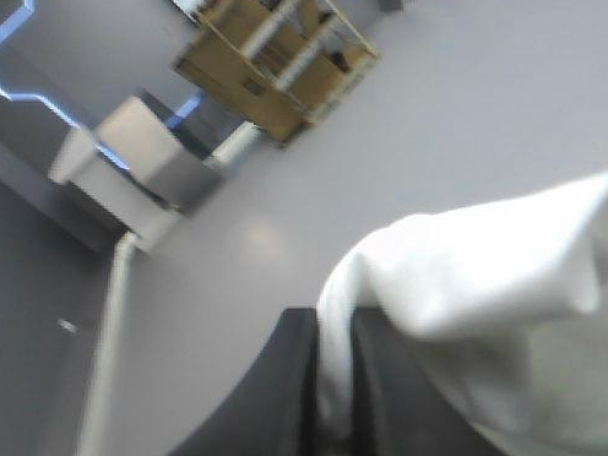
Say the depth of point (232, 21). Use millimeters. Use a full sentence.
Seen from the camera, point (232, 21) lies at a depth of 3780 mm.
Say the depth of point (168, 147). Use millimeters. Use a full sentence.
In camera coordinates, point (168, 147) has a depth of 4348 mm.
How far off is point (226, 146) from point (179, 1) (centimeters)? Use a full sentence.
The vector from point (179, 1) to point (226, 146) has a length of 116.7 cm.
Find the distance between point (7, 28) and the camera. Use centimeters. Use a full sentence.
The camera sees point (7, 28) at a depth of 461.0 cm.
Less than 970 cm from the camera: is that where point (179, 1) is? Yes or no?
yes
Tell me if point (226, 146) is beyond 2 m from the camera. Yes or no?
yes
